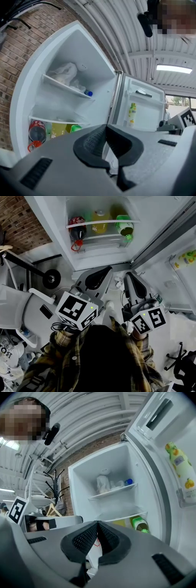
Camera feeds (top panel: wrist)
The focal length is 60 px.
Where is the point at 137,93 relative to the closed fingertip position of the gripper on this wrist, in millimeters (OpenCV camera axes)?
(230, -84, 216)

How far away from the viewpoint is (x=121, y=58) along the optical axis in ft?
4.201

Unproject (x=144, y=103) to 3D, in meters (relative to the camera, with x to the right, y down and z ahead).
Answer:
(0.334, 0.042, 0.342)

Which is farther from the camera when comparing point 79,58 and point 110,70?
point 110,70

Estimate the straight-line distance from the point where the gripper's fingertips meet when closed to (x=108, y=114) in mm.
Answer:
306

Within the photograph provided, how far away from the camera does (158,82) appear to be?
1.781m

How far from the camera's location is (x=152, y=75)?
165.0 centimetres

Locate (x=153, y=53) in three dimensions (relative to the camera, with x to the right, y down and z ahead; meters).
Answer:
(1.308, -1.122, 0.792)

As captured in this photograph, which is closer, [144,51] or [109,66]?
[109,66]

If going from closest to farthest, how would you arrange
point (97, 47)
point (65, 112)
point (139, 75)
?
1. point (97, 47)
2. point (65, 112)
3. point (139, 75)

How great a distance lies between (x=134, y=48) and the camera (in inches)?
43.73

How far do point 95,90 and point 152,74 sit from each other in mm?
2530

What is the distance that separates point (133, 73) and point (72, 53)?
246.9 cm

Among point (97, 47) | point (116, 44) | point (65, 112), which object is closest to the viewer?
point (97, 47)

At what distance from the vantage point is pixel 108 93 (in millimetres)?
454

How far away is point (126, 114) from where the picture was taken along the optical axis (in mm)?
334

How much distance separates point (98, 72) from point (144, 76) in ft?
8.354

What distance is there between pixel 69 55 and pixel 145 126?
0.734 m

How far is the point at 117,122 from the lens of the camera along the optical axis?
1.135ft

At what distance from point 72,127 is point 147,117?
605mm

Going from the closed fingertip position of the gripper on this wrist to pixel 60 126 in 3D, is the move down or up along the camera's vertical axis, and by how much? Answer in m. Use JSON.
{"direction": "down", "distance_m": 0.139}

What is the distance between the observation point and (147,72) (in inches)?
65.04

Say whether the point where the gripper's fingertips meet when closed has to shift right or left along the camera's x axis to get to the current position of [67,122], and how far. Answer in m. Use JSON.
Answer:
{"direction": "left", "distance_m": 0.205}

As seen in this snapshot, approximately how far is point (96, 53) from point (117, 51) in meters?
1.297

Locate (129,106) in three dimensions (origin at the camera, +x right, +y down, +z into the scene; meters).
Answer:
(0.202, 0.060, 0.340)

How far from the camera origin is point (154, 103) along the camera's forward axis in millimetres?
335

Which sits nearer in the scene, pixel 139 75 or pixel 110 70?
pixel 110 70
